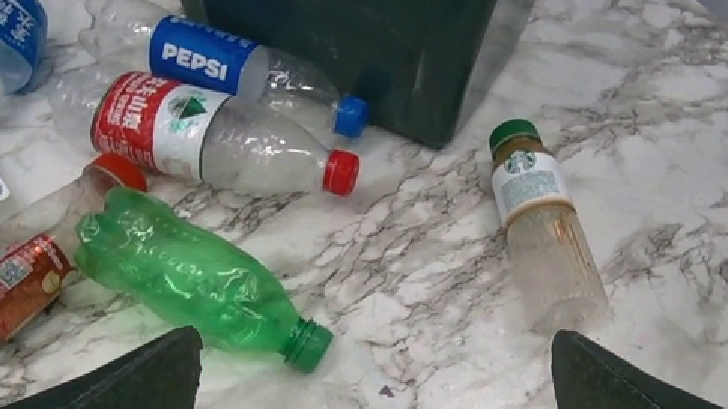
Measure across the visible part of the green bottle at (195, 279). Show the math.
True size: about 15.8 cm
Endpoints: (85, 217), (324, 351)
Size in the image = sqrt((324 - 85)^2 + (351 - 217)^2) = 274 px
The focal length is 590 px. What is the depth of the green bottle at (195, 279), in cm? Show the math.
Depth = focal length * true size / size in the image = 590 * 15.8 / 274 = 34.0 cm
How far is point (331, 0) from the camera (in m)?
0.41
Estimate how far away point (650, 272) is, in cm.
45.4
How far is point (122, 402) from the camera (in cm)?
10.7
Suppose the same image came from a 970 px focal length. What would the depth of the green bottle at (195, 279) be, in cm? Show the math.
Depth = focal length * true size / size in the image = 970 * 15.8 / 274 = 55.9 cm
